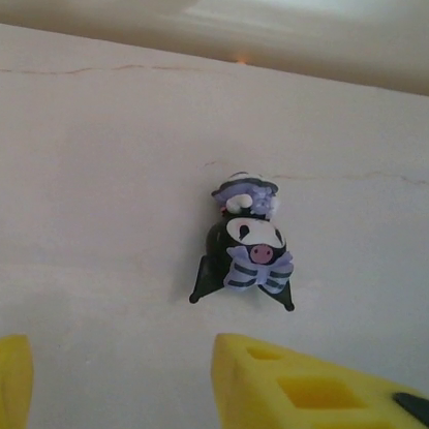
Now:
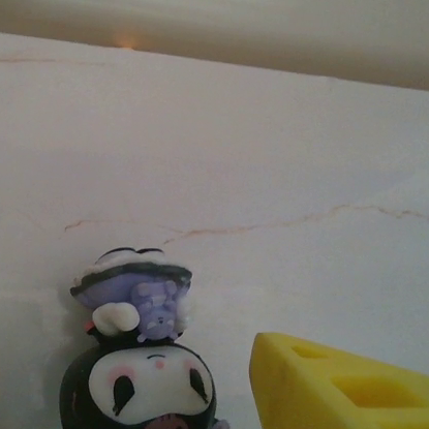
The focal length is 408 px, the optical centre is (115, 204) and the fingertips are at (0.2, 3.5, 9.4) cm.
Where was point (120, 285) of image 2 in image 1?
[242, 187]
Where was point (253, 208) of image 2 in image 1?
[315, 167]
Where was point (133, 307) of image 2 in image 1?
[250, 196]
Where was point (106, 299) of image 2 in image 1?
[235, 194]
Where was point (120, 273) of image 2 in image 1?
[242, 182]
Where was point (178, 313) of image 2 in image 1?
[270, 204]
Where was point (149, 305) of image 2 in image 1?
[257, 196]
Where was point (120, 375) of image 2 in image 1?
[243, 225]
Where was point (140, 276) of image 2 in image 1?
[252, 184]
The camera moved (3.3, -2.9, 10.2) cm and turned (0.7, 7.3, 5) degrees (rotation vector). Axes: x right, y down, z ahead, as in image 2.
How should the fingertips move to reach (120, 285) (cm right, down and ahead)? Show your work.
In image 1: (242, 187)
Lens distortion: small
Corrected for the turn = (242, 187) rotated by (-0.7, -7.3, -5) degrees = (185, 184)
Disparity in y = 184 - 285 = -101 px
Pixels from centre = 184 - 204 = -20 px
Depth = (focal length * move down - pixels from centre * move ahead) / disparity = (408 * (-2.9) - (-20) * 10.2) / (-101) = (-1183.2 - (-204)) / (-101) = -979.2 / (-101) = 9.7 cm
Right of the camera = (x - centre x) * depth / focal length = (120 - 115) * 9.7 / 408 = 0.1 cm
Down from the camera = (y - centre y) * depth / focal length = (285 - 204) * 9.7 / 408 = 1.9 cm
From the fingertips = (right, down, depth) - fingertips = (0.1, 1.9, 9.7) - (0.2, 3.5, 9.4) = (-0.1, -1.6, 0.3) cm
Is that point where the fingertips would close? maybe
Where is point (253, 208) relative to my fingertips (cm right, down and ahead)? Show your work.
In image 1: (315, 167)
Lens distortion: small
Corrected for the turn = (315, 167) rotated by (-0.7, -7.3, -5) degrees = (250, 160)
Disparity in y = 160 - 208 = -48 px
Pixels from centre = 160 - 204 = -44 px
Depth = (focal length * move down - pixels from centre * move ahead) / disparity = (408 * (-2.9) - (-44) * 10.2) / (-48) = (-1183.2 - (-448.8)) / (-48) = -734.4 / (-48) = 15.3 cm
Right of the camera = (x - centre x) * depth / focal length = (253 - 115) * 15.3 / 408 = 5.2 cm
Down from the camera = (y - centre y) * depth / focal length = (208 - 204) * 15.3 / 408 = 0.1 cm
From the fingertips = (right, down, depth) - fingertips = (5.2, 0.1, 15.3) - (0.2, 3.5, 9.4) = (5.0, -3.4, 5.9) cm
Is that point where the fingertips would close? no
